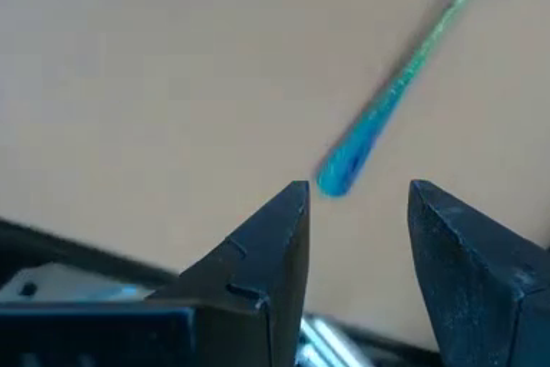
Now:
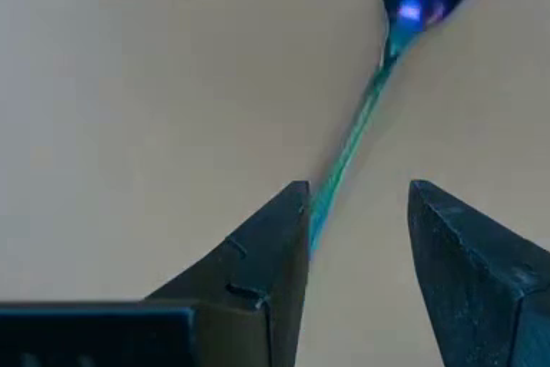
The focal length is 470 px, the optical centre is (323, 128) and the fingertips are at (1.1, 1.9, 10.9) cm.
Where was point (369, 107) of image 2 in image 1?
[455, 4]
